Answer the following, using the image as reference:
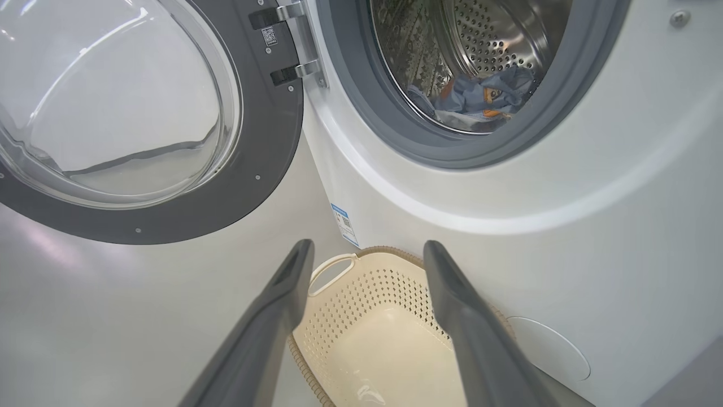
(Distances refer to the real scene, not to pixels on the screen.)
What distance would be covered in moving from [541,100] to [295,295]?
254mm

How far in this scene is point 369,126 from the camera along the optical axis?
425 mm

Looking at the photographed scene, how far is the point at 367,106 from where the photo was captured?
40.5 centimetres

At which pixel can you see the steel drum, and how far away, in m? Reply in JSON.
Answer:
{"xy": [497, 34], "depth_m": 0.552}

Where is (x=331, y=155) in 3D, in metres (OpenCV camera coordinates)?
(-0.052, -0.130, 0.524)

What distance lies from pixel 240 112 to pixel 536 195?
40.5cm

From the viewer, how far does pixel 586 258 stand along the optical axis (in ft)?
0.821

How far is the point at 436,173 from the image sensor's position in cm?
36.9

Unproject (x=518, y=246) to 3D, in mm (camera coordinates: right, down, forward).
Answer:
(177, 25, 304)

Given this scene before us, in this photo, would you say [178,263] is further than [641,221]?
Yes

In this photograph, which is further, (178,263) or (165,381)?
(178,263)

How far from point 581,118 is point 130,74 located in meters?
0.484

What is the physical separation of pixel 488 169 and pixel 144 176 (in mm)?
468

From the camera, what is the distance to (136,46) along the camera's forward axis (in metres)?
0.320

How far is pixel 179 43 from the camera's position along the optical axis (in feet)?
1.105

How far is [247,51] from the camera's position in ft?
1.252

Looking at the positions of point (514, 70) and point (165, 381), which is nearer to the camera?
point (514, 70)

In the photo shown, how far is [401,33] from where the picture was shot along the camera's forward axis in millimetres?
570
